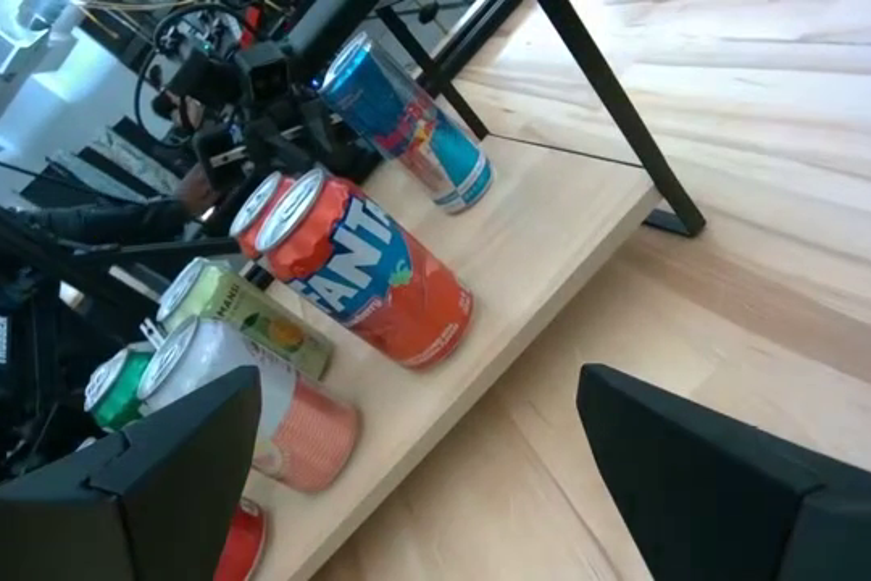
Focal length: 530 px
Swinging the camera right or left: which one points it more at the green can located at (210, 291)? Left
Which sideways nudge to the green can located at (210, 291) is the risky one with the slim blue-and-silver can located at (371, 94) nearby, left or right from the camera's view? Right
